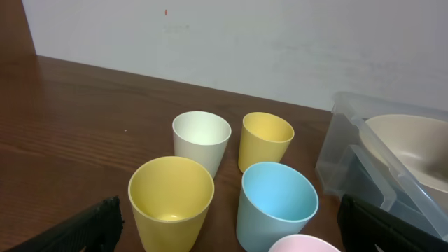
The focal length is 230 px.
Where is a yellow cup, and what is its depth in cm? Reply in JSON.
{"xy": [267, 131], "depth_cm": 35.9}
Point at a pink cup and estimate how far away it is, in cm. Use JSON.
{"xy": [304, 241], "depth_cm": 20.2}
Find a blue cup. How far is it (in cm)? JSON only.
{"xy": [278, 199], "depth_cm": 27.1}
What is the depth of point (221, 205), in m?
0.300
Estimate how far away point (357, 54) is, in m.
0.515
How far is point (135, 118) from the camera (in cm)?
43.3
